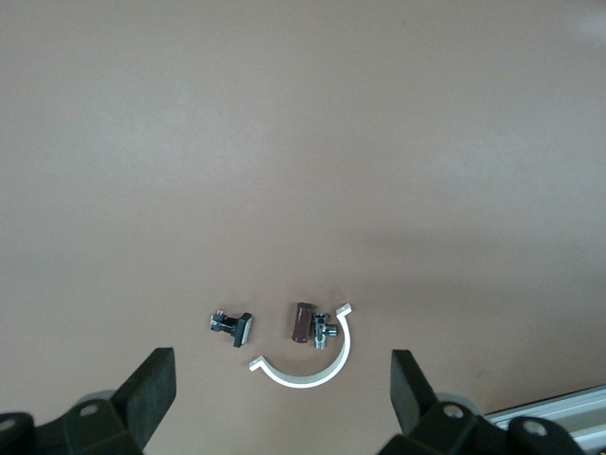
What's the range from the camera to the point at (507, 183) in centimetres?
Its depth is about 60.3 cm.
What's the range from the camera to the point at (311, 398) in centimetres?
Its depth is about 64.2 cm.
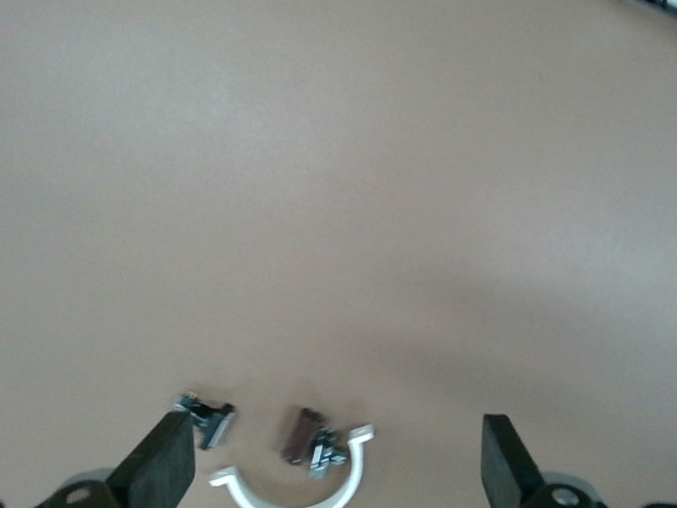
What's the range from the camera to the point at (146, 480) in centimetres?
Its depth is about 12.2 cm.
What's the range from the camera to the point at (52, 387) in centimetres?
Its depth is about 59.2 cm.
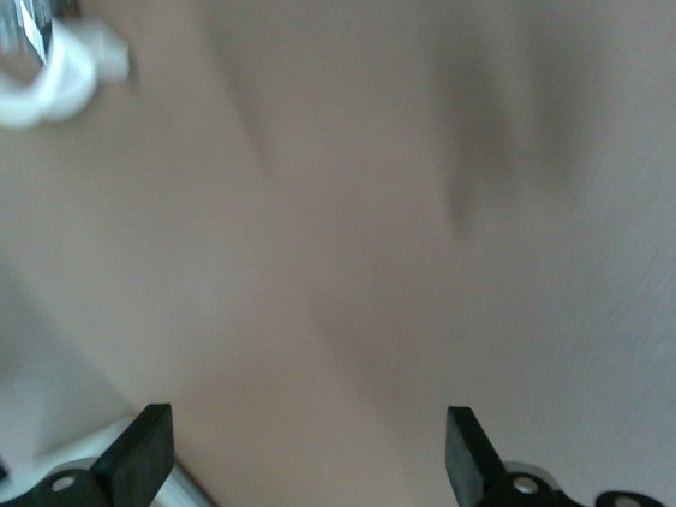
What's the range from the camera to the point at (345, 411) in centimetres?
Its depth is about 29.0 cm.
What's the range from the camera to the point at (350, 52) in centimetres?
Its depth is about 18.6 cm.
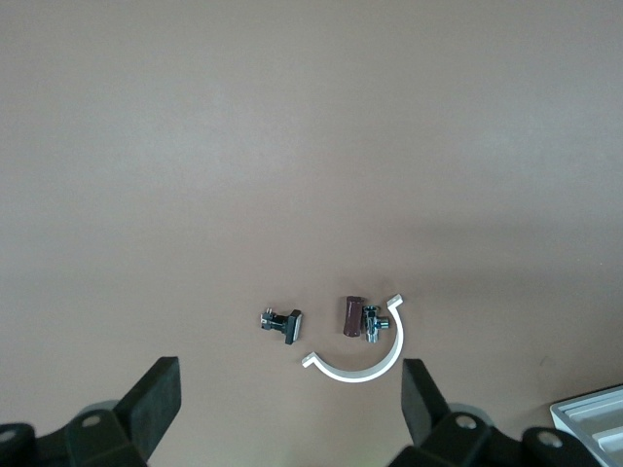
What's the range from the camera to the point at (363, 46) in centimetres?
Its depth is about 56.3 cm.
What's the range from the camera to the point at (25, 290) in centimetres?
Its depth is about 64.7 cm.
